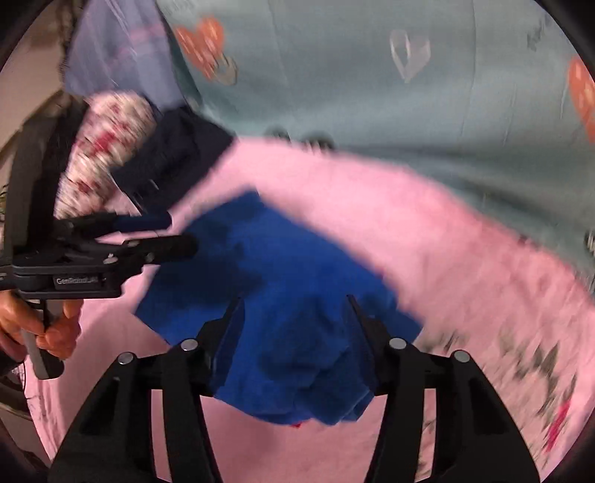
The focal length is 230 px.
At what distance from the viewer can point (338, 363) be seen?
12.6 cm

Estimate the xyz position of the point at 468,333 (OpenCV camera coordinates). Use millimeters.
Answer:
(158, 82, 152)

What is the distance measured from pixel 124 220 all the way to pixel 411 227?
282mm

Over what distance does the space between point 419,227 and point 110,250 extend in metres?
0.265

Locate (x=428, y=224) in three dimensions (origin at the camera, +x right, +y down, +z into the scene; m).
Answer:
(0.141, -0.020, 0.210)

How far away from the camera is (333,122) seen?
0.256 m

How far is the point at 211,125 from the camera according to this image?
352 mm

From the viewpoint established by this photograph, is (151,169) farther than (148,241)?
Yes

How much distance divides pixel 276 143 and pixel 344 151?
104 mm

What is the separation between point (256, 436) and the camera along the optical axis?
139mm

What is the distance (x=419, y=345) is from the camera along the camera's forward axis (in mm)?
160

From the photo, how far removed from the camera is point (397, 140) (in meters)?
0.220

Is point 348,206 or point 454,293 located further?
point 348,206

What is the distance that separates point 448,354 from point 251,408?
0.537 feet

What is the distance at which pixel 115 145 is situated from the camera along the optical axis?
1.166 ft

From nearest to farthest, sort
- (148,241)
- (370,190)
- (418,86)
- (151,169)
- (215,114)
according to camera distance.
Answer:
(148,241)
(418,86)
(370,190)
(151,169)
(215,114)

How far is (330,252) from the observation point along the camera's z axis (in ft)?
0.569

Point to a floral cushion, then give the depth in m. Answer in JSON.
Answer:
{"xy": [108, 149], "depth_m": 0.344}
